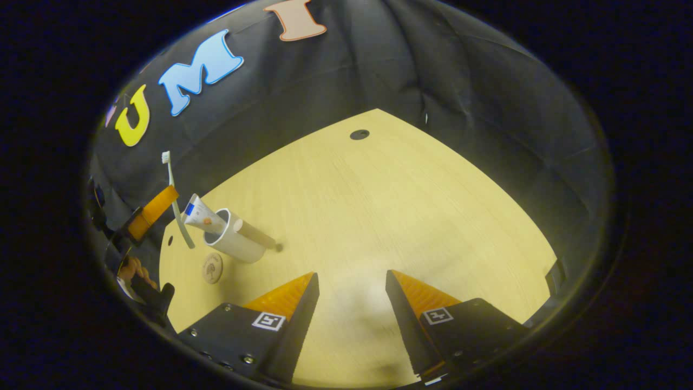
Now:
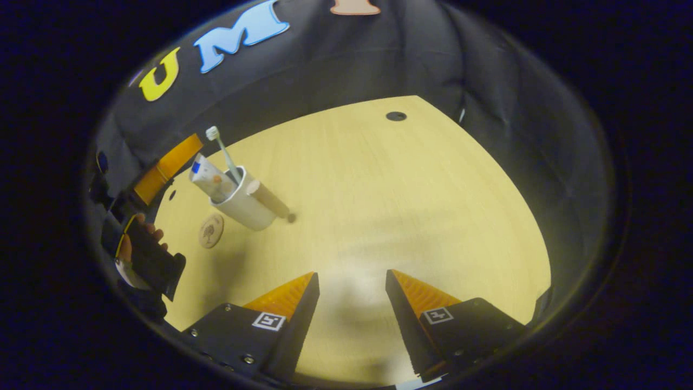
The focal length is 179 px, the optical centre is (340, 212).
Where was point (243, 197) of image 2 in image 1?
[232, 235]
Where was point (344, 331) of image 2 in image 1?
[350, 343]
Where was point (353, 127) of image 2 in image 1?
[322, 153]
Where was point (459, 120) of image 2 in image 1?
[424, 123]
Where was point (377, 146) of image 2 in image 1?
[345, 167]
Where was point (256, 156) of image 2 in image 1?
[238, 196]
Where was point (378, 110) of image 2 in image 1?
[342, 131]
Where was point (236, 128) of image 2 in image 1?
[216, 171]
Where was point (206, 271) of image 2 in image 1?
[214, 307]
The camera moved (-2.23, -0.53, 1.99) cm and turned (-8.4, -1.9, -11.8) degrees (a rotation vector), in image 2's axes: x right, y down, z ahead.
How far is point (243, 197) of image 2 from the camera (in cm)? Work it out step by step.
Same point in image 1: (232, 235)
Lens distortion: too large to triangulate
Estimated depth ≈ 21.1 cm
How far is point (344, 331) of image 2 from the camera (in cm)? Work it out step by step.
Same point in image 1: (350, 343)
Lens distortion: too large to triangulate
Estimated depth ≈ 17.3 cm
